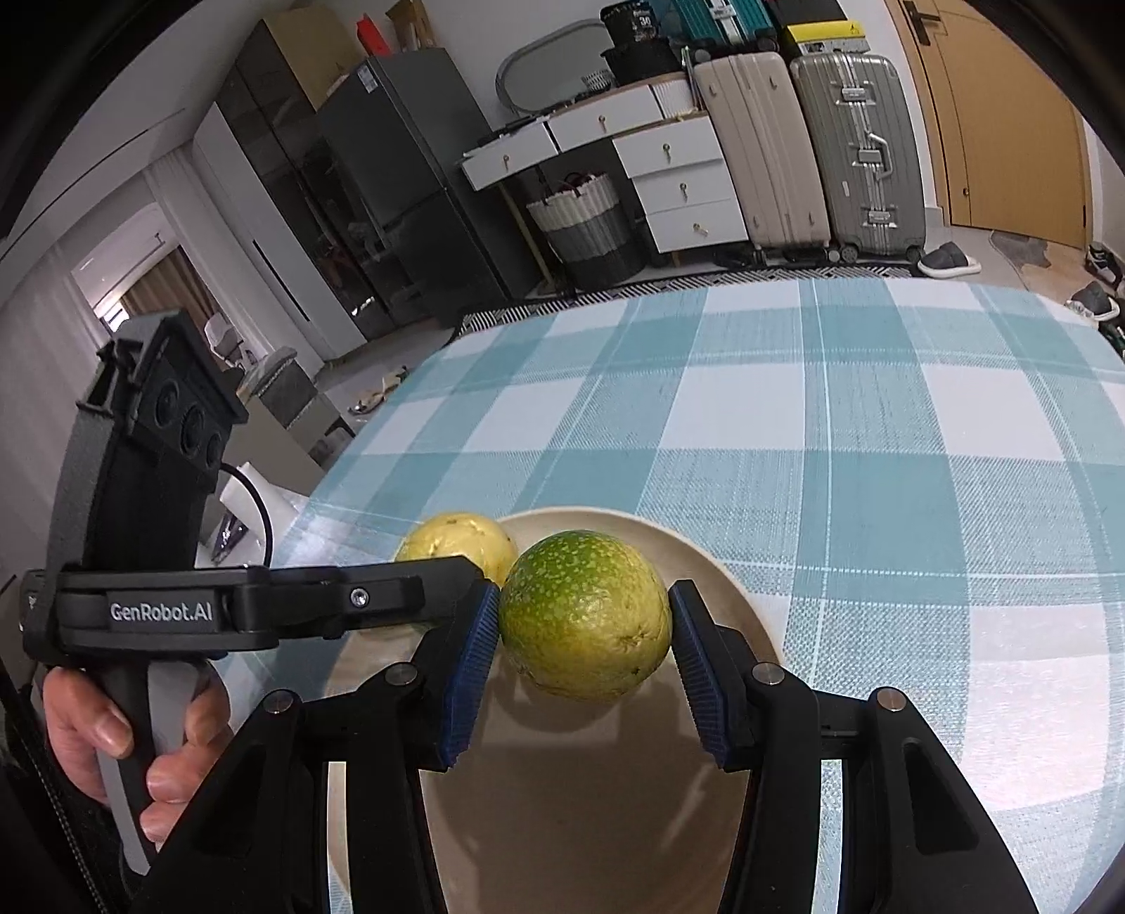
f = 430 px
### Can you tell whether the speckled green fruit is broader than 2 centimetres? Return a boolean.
True

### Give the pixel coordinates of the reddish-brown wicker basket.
The camera can't see the reddish-brown wicker basket from here.

